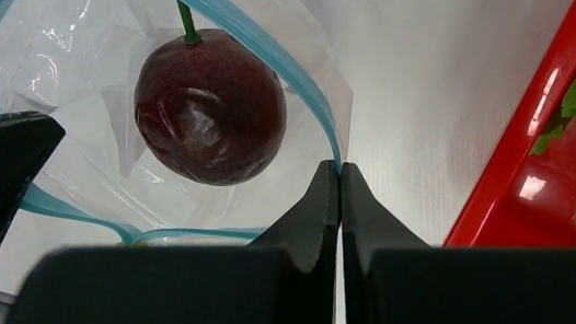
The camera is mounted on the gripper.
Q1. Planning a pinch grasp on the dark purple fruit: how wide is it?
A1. I'd estimate 0.061 m.

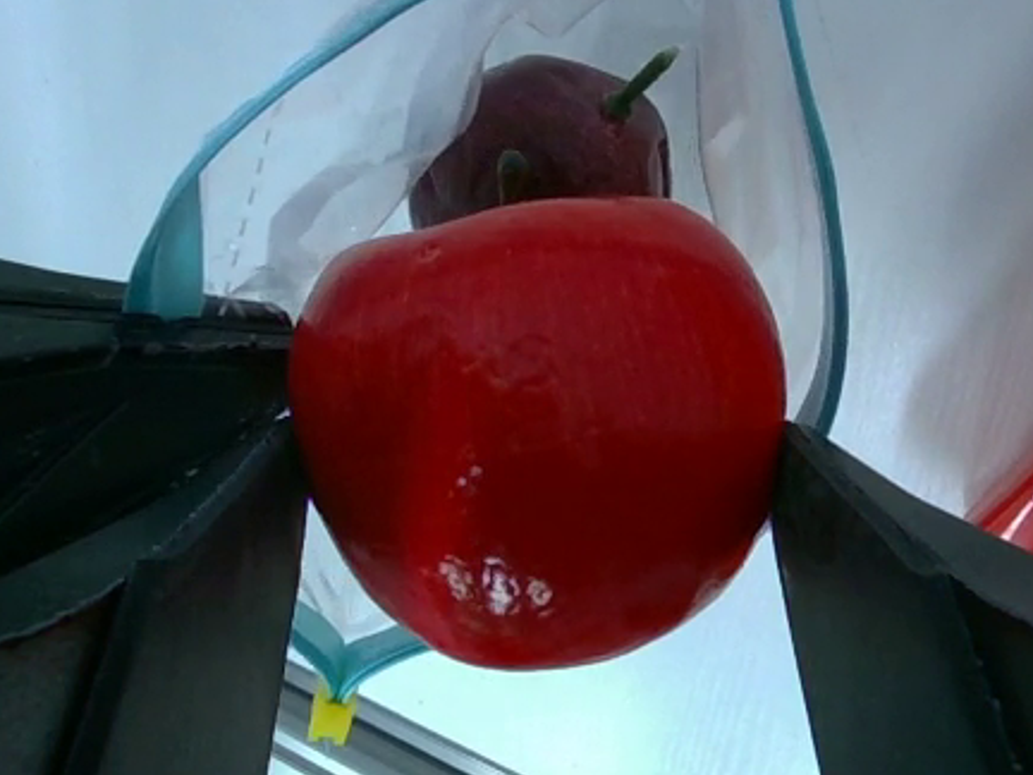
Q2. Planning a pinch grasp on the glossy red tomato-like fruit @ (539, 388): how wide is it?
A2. I'd estimate 0.069 m.

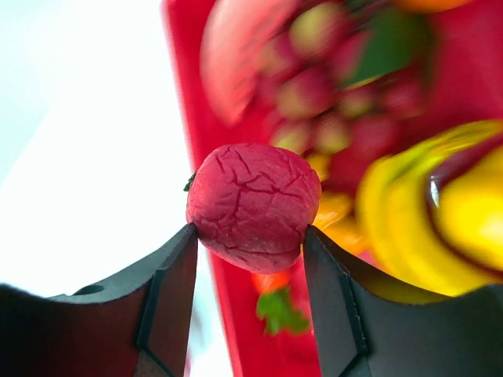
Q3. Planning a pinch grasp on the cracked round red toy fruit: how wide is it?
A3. I'd estimate 0.056 m.

